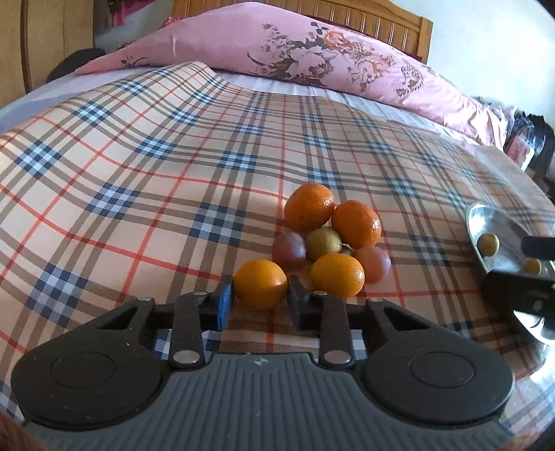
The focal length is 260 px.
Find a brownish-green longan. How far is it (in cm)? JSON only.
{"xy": [323, 243], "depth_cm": 18.0}
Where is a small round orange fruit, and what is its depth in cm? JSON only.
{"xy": [260, 288], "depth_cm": 13.6}
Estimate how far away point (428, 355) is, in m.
0.05
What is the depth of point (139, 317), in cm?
7.7
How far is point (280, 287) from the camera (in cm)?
13.9
